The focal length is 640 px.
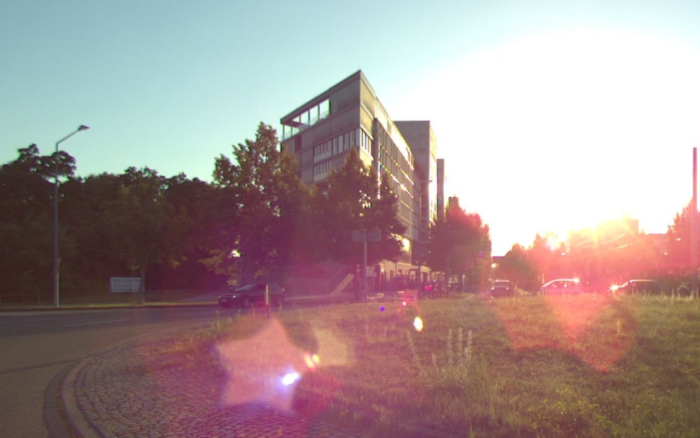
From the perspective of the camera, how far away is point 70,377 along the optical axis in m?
9.93

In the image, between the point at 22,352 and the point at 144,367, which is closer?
the point at 144,367

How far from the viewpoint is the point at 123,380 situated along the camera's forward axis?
9.19 m

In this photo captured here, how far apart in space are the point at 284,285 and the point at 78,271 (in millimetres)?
21455

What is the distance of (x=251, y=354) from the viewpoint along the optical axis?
10.3 metres

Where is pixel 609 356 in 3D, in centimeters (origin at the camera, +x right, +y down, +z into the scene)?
(369, 188, 864)

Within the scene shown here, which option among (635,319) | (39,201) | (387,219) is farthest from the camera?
(39,201)

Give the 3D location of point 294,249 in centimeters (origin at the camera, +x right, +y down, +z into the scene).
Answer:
(-401, 226, 4925)

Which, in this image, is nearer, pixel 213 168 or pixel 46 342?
pixel 46 342

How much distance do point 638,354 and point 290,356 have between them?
522 cm

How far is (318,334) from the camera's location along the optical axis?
1392 centimetres

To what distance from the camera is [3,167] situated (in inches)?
2941

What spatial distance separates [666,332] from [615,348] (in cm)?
226

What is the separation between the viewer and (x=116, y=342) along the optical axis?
16304 mm

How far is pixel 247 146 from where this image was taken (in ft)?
164

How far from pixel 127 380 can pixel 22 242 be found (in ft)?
178

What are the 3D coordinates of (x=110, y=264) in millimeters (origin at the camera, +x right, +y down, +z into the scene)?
(-26894, 5256, 78467)

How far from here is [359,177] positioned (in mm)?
56016

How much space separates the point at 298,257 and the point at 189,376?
40.0 metres

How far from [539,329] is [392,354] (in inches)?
167

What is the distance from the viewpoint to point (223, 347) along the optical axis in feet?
37.7

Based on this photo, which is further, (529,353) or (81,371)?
(81,371)

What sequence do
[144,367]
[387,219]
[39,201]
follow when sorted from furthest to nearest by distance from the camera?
[39,201], [387,219], [144,367]
